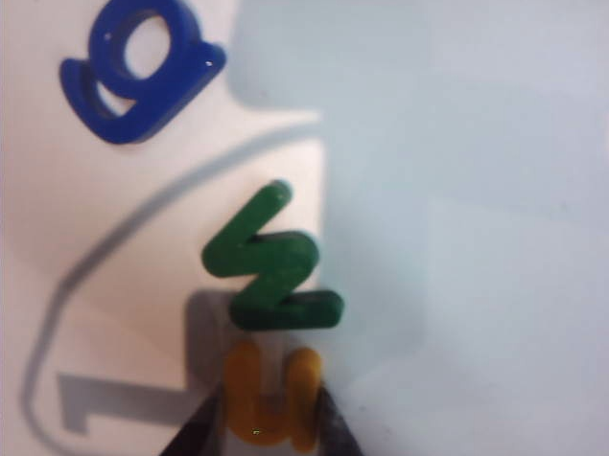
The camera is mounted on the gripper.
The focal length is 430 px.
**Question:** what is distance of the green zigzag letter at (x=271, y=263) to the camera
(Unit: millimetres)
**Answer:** 91

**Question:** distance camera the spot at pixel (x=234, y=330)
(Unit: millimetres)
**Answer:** 102

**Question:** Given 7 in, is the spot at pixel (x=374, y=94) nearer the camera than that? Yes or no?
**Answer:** Yes.

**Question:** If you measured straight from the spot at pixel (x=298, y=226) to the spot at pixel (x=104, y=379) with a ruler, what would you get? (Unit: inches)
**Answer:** 2.6

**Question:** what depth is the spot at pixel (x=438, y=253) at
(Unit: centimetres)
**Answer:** 8.7

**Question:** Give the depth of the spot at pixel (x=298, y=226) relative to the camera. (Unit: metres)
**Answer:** 0.092

